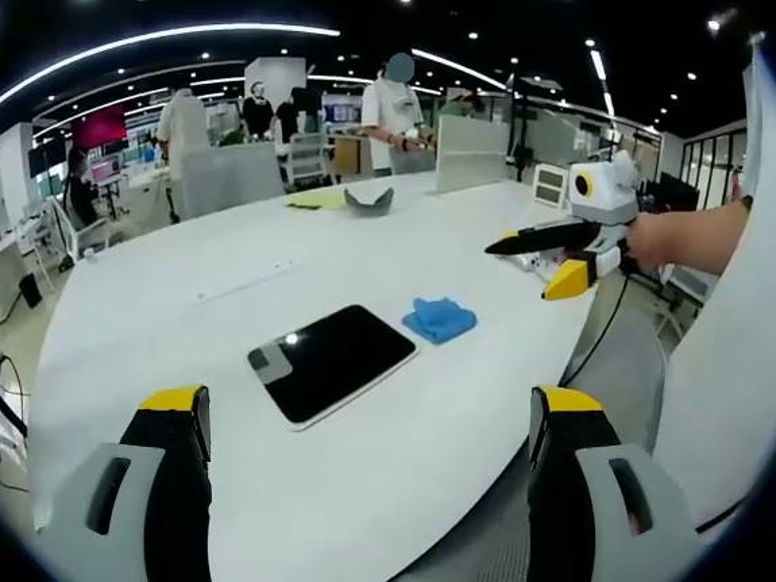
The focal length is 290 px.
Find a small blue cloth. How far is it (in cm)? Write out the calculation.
Location: (441, 319)
Edges: (413, 304), (462, 333)
Size in pixels = sqrt((462 - 413)^2 + (333 - 304)^2) = 57 px
Real size ≈ 10.2 cm
Distance = focal length * real size / size in pixels = 290 * 10.2 / 57 = 51.9 cm
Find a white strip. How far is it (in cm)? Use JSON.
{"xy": [273, 27], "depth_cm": 294.1}
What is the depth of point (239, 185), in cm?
113.3
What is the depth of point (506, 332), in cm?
46.7
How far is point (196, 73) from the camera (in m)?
4.441
